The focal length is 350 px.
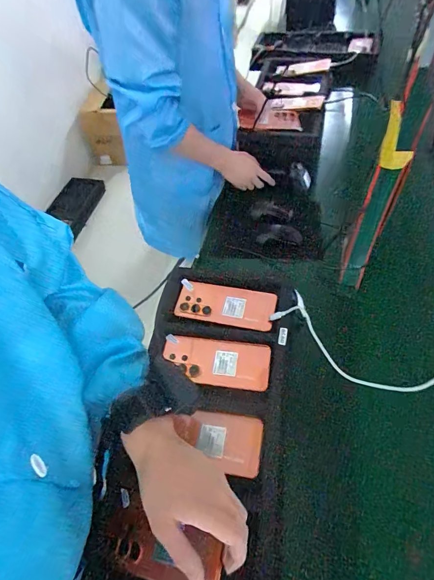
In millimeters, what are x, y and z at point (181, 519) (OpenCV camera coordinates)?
(-33, 214, 316)

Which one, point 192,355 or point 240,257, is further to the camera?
point 240,257

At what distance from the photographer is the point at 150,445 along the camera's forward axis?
0.35 m

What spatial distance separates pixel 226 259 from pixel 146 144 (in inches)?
12.36

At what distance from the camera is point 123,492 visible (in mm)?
432

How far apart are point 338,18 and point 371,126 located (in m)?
1.19

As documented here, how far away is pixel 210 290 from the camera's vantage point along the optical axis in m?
0.61

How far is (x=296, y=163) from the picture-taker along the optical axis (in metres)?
0.94

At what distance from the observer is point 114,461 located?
45.2 cm

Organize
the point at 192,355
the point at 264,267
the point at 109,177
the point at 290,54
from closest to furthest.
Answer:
the point at 192,355, the point at 264,267, the point at 290,54, the point at 109,177

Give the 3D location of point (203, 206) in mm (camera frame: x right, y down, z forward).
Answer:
(-33, -204, 861)

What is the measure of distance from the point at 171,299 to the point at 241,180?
0.46 metres

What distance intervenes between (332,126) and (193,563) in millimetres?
1262

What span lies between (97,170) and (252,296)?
1.95 metres

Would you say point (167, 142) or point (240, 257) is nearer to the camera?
point (167, 142)

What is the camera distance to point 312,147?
930mm

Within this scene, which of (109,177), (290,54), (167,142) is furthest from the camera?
(109,177)

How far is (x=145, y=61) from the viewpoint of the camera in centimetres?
64.8

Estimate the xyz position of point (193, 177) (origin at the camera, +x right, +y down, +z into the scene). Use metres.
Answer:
(-0.055, -0.265, 0.835)

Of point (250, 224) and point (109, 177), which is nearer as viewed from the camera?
point (250, 224)

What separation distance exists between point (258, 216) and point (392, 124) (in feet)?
1.41

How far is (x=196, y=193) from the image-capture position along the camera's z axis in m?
0.85

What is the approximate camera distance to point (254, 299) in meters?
0.59
